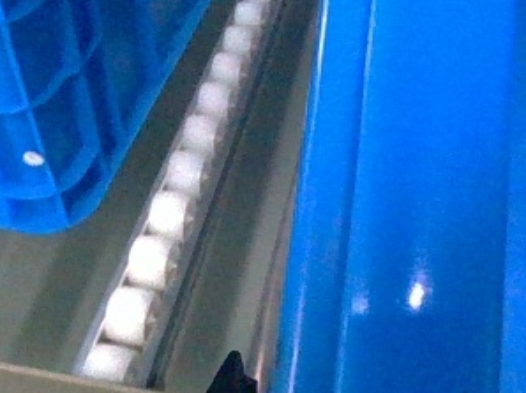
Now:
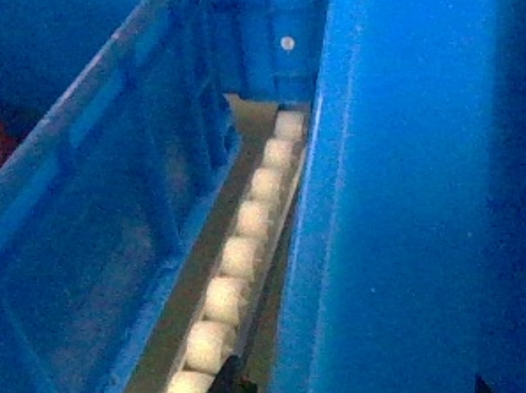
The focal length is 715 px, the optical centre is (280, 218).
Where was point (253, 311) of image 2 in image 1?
[232, 140]
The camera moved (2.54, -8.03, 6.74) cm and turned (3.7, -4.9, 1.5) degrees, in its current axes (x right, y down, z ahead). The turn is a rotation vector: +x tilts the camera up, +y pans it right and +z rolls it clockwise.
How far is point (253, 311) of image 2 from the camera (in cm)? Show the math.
In image 1: (232, 140)
Lens distortion: small
With the camera's turn undone = (232, 140) rotated by (-3.7, 4.9, -1.5) degrees = (292, 187)
Shift in y = 187 − 311 = -124 px
Pixels from centre = 187 − 218 = -31 px
Depth = (focal length × move down − pixels from centre × move ahead) / shift = (715 × (-8.03) − (-31) × 6.74) / (-124) = (-5741.45 − (-208.94)) / (-124) = -5532.51 / (-124) = 44.6 cm
